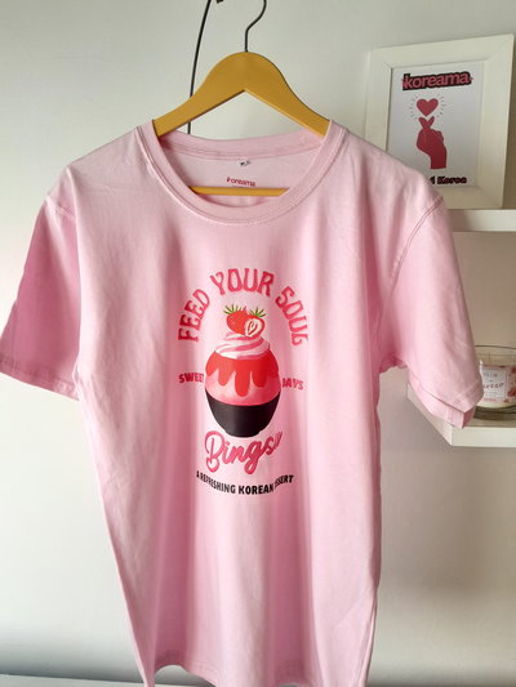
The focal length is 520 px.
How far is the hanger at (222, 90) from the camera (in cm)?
60.6
